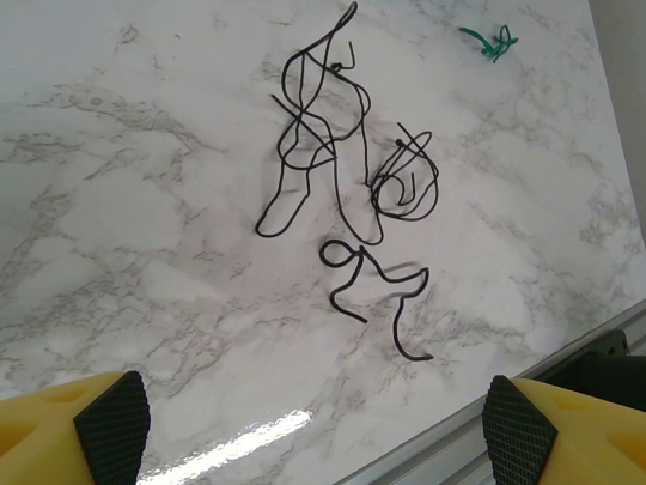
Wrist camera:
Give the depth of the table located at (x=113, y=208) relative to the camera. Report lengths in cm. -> 22.8 centimetres
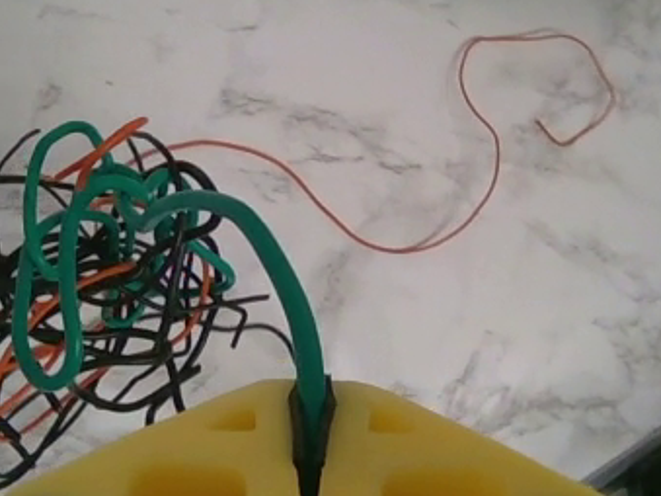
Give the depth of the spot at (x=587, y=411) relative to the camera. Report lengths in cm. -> 48.4 centimetres
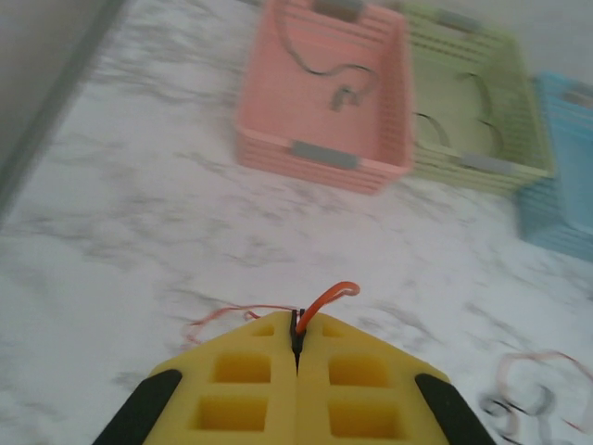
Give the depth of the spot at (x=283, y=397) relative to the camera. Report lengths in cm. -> 5.9 centimetres
